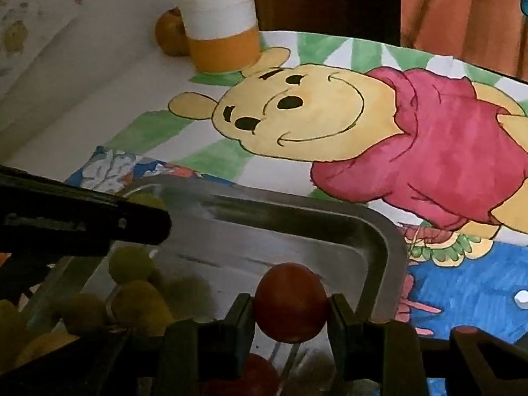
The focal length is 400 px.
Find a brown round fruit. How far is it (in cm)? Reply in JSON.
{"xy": [171, 37], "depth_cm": 44.3}
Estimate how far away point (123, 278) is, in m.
0.222
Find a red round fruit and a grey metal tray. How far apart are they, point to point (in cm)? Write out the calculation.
Red round fruit: at (290, 301), depth ≈ 13.7 cm
Grey metal tray: at (231, 231), depth ≈ 25.1 cm
Offset in the image plane ≈ 4.1 cm
Depth offset = 25.1 - 13.7 = 11.4 cm
Straight-line distance = √(offset in the image plane² + depth offset²) = √(4.1² + 11.4²) = 12.1 cm
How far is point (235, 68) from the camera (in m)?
0.413
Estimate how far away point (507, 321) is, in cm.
17.7
